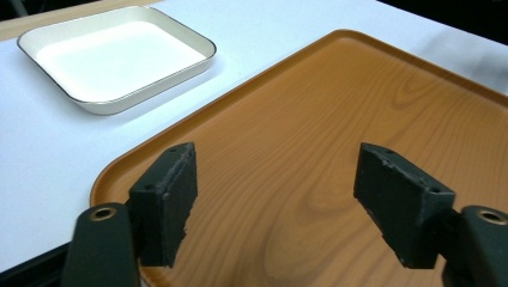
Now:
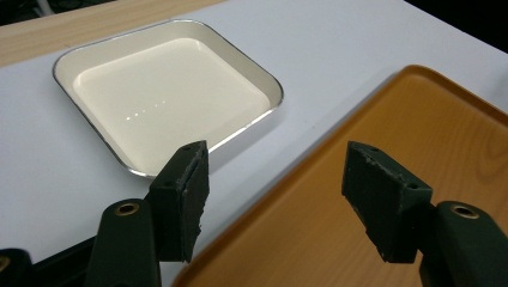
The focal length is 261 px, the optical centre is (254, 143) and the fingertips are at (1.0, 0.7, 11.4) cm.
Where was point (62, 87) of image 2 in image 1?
[27, 53]
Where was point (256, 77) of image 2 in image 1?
[194, 41]
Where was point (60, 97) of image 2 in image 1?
[25, 62]
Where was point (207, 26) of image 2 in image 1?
[155, 9]
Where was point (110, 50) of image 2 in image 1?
[72, 29]
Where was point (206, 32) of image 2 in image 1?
[155, 14]
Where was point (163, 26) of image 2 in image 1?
[119, 11]
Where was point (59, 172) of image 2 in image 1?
[19, 111]
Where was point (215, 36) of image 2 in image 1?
[161, 16]
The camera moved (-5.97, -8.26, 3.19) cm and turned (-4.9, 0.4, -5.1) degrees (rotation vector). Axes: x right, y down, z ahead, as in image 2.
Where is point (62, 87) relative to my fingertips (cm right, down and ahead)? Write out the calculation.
Same point in image 1: (27, 53)
Lens distortion: small
With the camera's turn undone = (27, 53) rotated by (4.9, -0.4, 5.1) degrees = (25, 5)
Shift in y = 5 - 87 = -82 px
Pixels from centre = 5 - 143 = -138 px
Depth = (focal length × move down - pixels from centre × move ahead) / shift = (261 × (-8.26) - (-138) × 3.19) / (-82) = (-2155.86 - (-440.22)) / (-82) = -1715.64 / (-82) = 20.9 cm
Right of the camera ≈ -15.5 cm
Down from the camera ≈ -4.6 cm
From the fingertips = (right, down, depth) - fingertips = (-15.5, -4.6, 20.9) - (1.0, 0.7, 11.4) = (-16.5, -5.3, 9.5) cm
Between the fingers? no
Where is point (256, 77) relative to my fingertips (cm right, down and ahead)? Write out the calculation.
Same point in image 1: (194, 41)
Lens distortion: small
With the camera's turn undone = (194, 41) rotated by (4.9, -0.4, 5.1) degrees = (200, 9)
Shift in y = 9 - 77 = -68 px
Pixels from centre = 9 - 143 = -134 px
Depth = (focal length × move down - pixels from centre × move ahead) / shift = (261 × (-8.26) - (-134) × 3.19) / (-68) = (-2155.86 - (-427.46)) / (-68) = -1728.4 / (-68) = 25.4 cm
Right of the camera = (x - centre x) × depth / focal length = (256 - 254) × 25.4 / 261 = 0.2 cm
Down from the camera = (y - centre y) × depth / focal length = (77 - 143) × 25.4 / 261 = -6.4 cm
From the fingertips = (right, down, depth) - fingertips = (0.2, -6.4, 25.4) - (1.0, 0.7, 11.4) = (-0.8, -7.1, 14.0) cm
Between the fingers? no
